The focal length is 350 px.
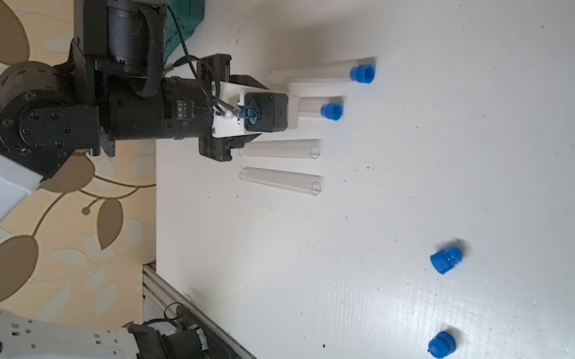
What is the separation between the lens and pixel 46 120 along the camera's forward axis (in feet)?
0.912

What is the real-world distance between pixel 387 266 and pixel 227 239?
0.268m

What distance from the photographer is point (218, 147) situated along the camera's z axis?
0.378 m

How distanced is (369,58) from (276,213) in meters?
0.200

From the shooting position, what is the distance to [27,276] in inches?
25.94

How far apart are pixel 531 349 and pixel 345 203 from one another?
0.179 m

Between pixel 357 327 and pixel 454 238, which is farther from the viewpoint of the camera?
pixel 357 327

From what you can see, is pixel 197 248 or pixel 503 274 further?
pixel 197 248

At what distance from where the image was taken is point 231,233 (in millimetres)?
513

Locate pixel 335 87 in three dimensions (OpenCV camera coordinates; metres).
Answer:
(0.048, -0.088, 0.365)

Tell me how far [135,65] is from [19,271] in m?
0.597

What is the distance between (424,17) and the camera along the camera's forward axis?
0.299m

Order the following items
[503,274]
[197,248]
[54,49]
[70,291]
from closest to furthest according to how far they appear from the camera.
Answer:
[503,274] → [197,248] → [54,49] → [70,291]

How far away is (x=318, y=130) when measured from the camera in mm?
383

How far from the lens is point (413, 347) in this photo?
312 millimetres

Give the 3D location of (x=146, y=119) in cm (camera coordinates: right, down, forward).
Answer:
(-14.0, -5.6, 33.4)

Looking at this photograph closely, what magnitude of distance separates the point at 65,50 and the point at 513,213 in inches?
30.97

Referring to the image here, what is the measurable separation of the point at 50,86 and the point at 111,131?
60mm

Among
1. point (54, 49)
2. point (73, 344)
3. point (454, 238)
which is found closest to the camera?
point (454, 238)

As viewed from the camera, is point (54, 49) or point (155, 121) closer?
point (155, 121)

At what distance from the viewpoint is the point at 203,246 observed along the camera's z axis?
576mm

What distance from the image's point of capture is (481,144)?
0.271 m

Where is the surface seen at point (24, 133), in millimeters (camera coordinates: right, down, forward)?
(-219, -35, 272)
